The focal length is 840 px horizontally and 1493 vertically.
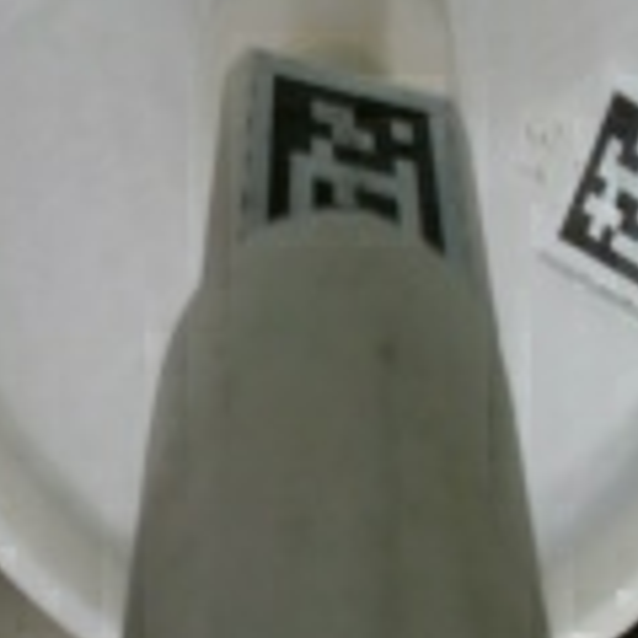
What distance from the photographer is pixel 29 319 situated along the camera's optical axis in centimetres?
18.3

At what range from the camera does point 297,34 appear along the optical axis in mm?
131

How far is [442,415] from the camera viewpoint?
82mm

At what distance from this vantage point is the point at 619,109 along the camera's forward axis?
0.16 metres

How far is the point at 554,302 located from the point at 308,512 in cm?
11.8

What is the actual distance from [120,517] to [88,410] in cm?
1.9

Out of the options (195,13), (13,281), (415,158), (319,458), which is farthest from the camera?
(13,281)

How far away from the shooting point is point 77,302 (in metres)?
0.18

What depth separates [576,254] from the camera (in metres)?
0.17

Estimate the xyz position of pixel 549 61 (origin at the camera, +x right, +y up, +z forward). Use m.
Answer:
(0.043, 0.027, 0.161)

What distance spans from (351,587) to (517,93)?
0.11 meters

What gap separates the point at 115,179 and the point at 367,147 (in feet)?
0.27

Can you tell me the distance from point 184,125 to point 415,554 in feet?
0.34

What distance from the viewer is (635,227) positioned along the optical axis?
17.2 cm

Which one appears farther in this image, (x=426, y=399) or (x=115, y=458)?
(x=115, y=458)

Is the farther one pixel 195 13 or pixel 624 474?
pixel 624 474

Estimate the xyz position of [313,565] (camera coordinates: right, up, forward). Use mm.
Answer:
(0, -12, 71)

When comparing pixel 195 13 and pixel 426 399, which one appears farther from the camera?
pixel 195 13

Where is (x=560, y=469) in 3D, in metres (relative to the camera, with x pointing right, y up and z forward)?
(0.055, -0.019, 0.195)

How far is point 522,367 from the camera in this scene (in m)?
0.19

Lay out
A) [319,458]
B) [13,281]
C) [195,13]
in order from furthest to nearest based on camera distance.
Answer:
[13,281] → [195,13] → [319,458]

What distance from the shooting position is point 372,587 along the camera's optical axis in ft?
0.23

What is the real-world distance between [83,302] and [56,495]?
1.24 inches
